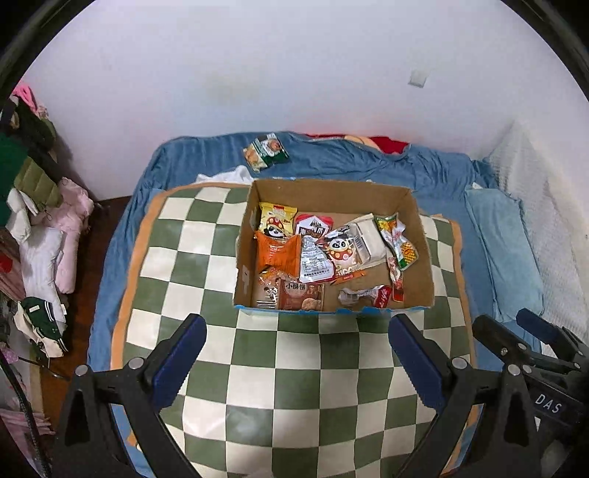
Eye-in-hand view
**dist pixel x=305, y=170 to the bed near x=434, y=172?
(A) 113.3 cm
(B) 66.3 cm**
B

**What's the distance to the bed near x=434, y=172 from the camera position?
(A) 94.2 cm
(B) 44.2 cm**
A

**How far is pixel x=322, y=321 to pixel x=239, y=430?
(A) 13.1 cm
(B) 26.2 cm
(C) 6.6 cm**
B

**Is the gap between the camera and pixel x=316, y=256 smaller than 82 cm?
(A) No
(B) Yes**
B

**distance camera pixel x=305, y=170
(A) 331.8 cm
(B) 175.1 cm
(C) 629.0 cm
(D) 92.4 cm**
D

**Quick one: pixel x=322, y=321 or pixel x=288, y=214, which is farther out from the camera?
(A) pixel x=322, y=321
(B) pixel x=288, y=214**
B

